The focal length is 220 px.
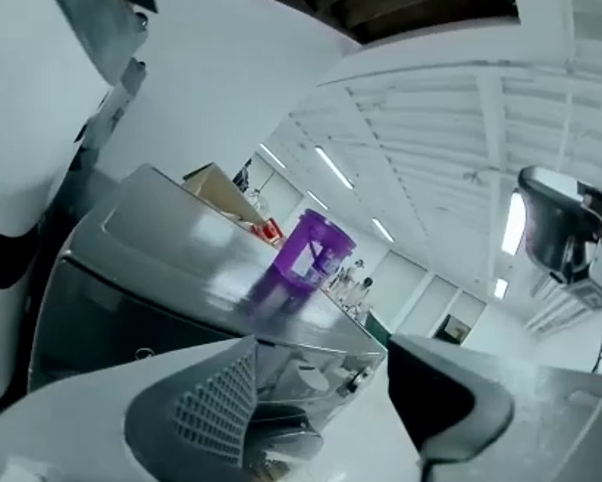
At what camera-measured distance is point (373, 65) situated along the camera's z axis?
4.802 ft

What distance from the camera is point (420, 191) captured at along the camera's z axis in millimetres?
3173

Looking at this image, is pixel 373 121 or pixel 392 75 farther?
pixel 373 121

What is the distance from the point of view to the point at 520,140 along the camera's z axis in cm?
123.7

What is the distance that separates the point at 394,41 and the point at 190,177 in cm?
163.9

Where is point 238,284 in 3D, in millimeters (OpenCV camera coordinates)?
(-87, 60, 307)

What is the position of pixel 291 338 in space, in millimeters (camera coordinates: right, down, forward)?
(-13, 118, 258)

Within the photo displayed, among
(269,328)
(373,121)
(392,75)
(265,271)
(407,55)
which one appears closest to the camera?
(269,328)

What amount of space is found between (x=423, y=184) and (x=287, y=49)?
260.1 cm

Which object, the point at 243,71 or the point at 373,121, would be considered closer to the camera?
the point at 243,71

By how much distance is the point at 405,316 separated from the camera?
20.126 feet

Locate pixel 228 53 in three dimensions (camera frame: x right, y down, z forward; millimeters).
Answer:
(-509, -1205, 1160)

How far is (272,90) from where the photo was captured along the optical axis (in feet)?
4.75

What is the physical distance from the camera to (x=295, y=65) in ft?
4.63

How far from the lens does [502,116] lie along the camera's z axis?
1.17 metres

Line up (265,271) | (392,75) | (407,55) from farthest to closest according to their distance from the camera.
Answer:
(392,75), (407,55), (265,271)

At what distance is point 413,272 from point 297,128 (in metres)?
5.46

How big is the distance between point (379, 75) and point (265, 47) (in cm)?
96.4

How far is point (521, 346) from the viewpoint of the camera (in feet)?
12.55

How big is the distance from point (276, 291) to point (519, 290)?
525.4cm

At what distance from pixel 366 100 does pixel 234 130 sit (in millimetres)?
1725

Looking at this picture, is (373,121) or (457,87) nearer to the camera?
(457,87)

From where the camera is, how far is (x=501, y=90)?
40.10 inches
